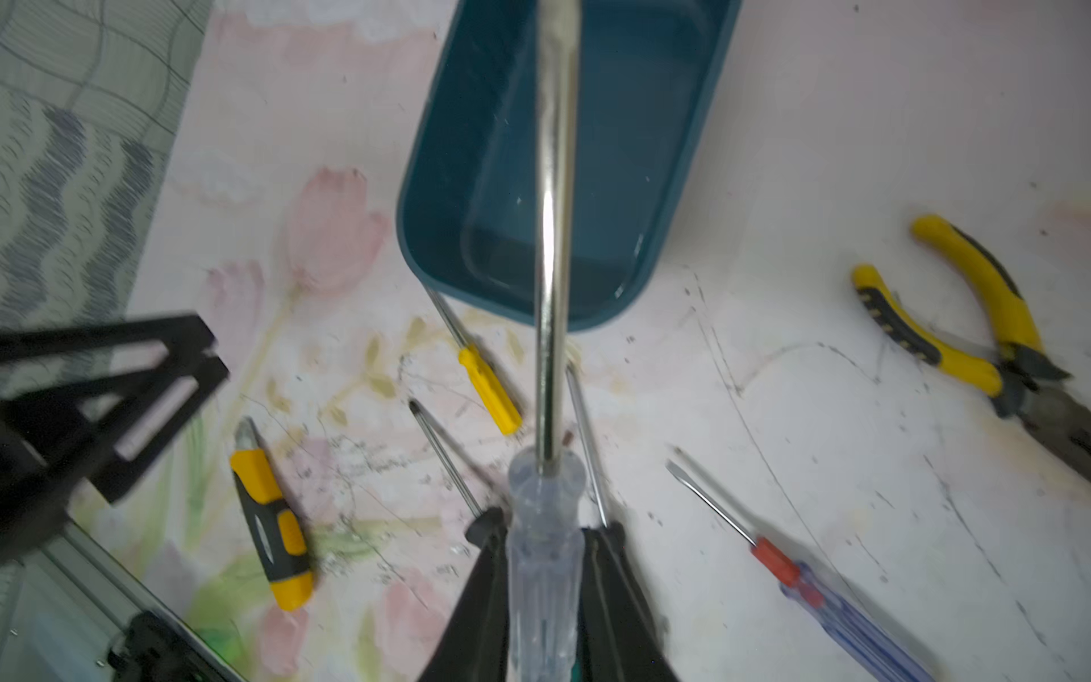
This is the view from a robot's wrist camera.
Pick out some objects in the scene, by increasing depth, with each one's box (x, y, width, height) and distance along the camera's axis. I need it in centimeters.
1. yellow screwdriver: [425, 287, 97, 148]; 26.6 cm
2. yellow utility knife: [230, 417, 83, 194]; 30.9 cm

